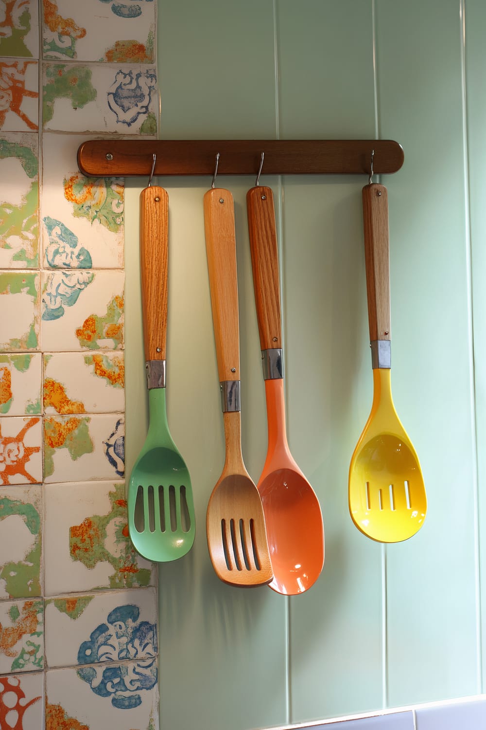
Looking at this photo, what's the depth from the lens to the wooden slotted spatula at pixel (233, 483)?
54.9 centimetres.
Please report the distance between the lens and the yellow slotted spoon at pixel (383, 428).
57.5 centimetres.
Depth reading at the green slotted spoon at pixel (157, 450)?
54.7 centimetres.
